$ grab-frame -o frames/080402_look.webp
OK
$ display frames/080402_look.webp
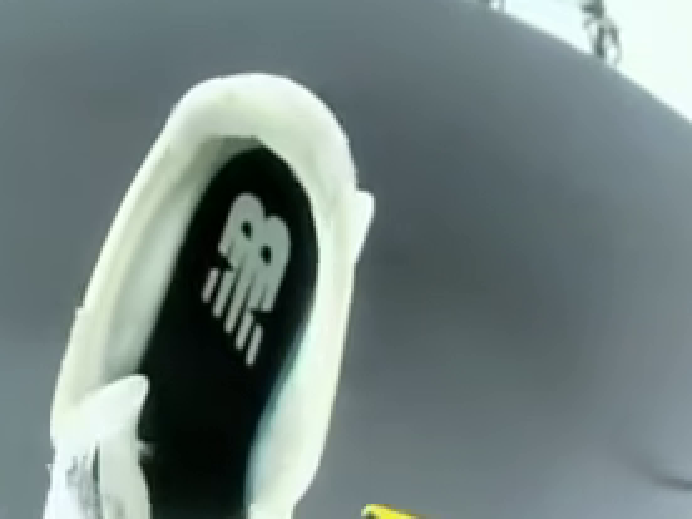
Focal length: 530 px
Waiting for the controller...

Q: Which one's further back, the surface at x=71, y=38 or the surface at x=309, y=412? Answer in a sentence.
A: The surface at x=71, y=38 is more distant.
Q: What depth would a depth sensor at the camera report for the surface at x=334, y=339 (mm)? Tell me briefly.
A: 165 millimetres or so.
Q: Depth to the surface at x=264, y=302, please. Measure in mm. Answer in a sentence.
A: The camera is 194 millimetres from the surface at x=264, y=302.
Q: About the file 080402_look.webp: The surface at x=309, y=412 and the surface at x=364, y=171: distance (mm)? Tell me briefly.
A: Just about 124 millimetres.
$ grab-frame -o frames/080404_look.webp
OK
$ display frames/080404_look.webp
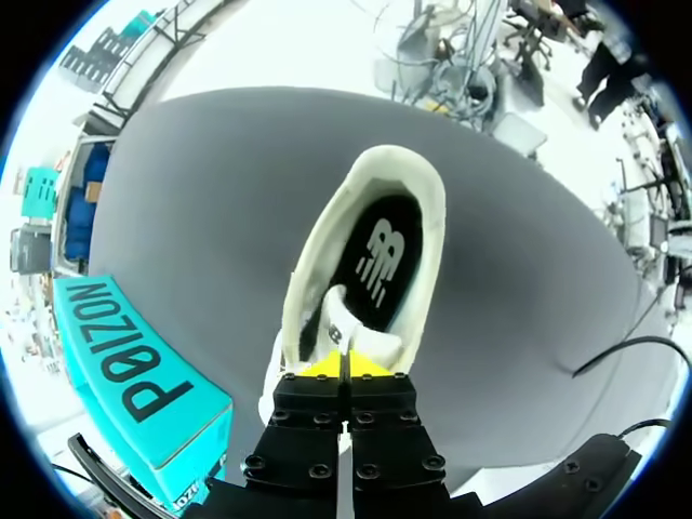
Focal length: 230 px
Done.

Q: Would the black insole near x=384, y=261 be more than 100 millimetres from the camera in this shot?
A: Yes
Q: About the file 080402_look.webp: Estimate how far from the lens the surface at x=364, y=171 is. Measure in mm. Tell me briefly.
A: Estimated at 245 millimetres.
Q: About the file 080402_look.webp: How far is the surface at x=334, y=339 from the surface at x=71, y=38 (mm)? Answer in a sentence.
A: The distance is about 198 millimetres.
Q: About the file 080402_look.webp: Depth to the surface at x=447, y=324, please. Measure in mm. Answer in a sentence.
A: I'd estimate 251 millimetres.
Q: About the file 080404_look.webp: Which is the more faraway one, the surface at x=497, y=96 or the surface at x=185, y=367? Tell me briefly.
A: The surface at x=497, y=96, by depth.
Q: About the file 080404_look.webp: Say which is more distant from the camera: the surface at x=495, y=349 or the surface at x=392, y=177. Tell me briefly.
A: Farther: the surface at x=495, y=349
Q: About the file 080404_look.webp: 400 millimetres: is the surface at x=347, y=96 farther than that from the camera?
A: No
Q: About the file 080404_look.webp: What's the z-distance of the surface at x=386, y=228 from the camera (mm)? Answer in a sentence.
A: Its depth is about 156 millimetres.
